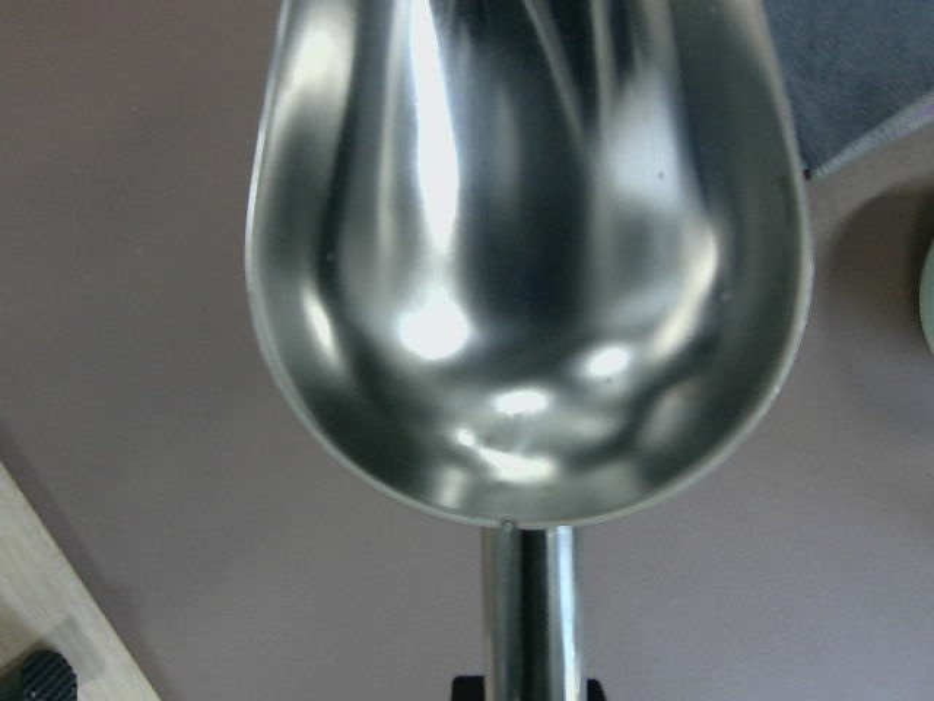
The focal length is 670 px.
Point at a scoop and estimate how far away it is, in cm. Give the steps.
Position in the image: (530, 249)
Opposite edges: (263, 350), (794, 350)
Size in pixels = 794 - 263 = 531 px
True size: about 11.6 cm
Distance = focal length * true size / size in pixels = 670 * 11.6 / 531 = 14.6 cm
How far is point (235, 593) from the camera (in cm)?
33.8
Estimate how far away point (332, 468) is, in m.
0.338
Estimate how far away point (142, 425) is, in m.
0.330
